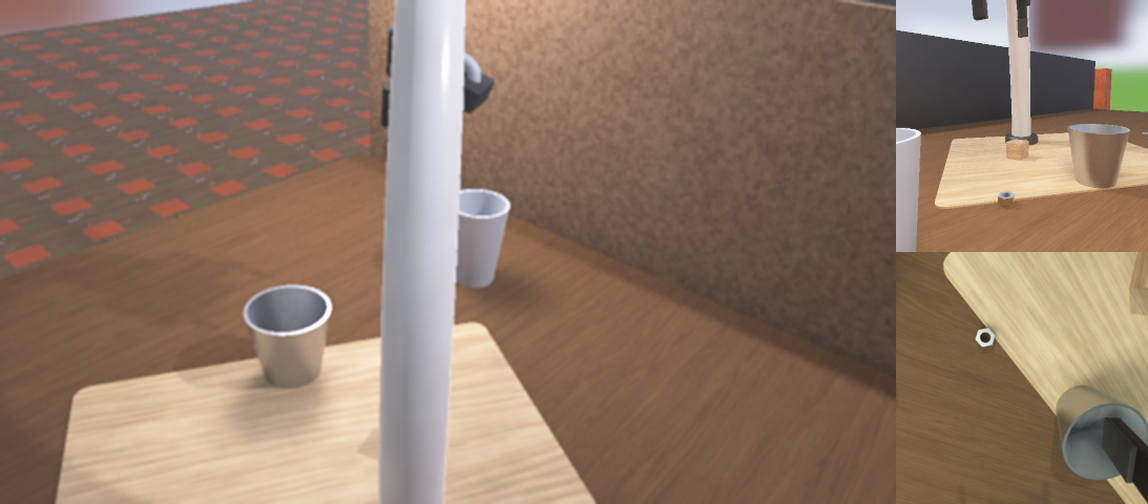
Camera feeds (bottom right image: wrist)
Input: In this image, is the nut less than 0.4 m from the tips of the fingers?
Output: yep
